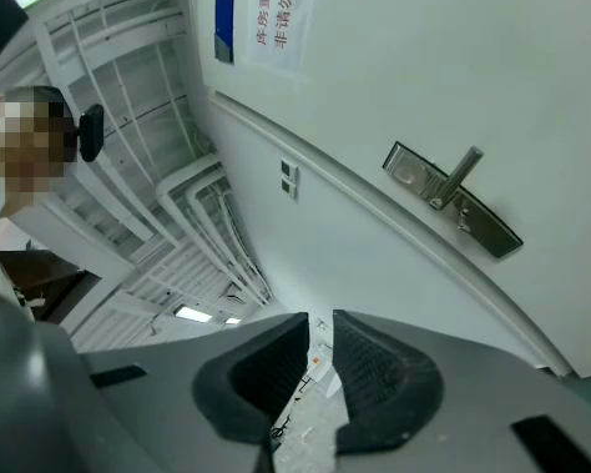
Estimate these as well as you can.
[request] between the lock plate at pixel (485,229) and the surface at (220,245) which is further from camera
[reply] surface at (220,245)
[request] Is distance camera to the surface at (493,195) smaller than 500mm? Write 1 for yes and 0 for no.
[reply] 1
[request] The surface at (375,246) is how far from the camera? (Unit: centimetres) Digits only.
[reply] 71.4
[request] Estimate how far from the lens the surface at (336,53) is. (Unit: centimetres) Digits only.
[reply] 30.8
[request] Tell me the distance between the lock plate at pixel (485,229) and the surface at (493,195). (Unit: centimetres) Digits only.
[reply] 8.2
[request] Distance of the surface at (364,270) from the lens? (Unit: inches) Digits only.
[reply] 35.5
